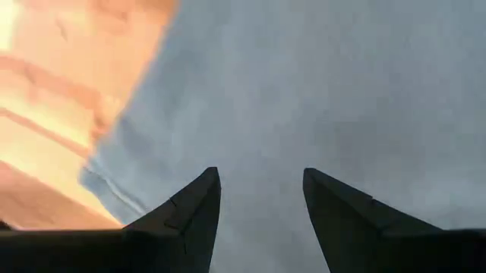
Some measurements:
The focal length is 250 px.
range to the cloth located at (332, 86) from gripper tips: 62 millimetres
